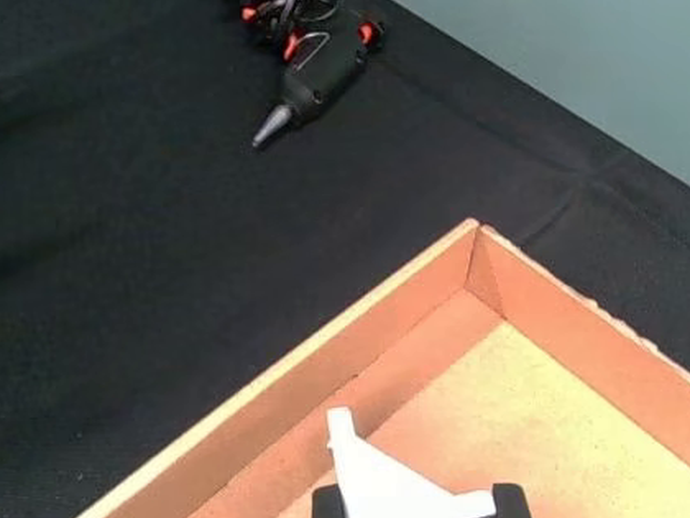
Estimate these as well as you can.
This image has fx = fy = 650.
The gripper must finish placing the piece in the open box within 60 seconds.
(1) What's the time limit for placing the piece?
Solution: The piece must be placed within 60 seconds.
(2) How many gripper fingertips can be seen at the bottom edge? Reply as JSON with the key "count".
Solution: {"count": 2}
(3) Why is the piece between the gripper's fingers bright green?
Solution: It's white, not green.
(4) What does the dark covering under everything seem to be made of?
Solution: Fabric
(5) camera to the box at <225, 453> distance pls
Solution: Around 216 mm
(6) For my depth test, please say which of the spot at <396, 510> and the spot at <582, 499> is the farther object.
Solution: The spot at <582, 499>
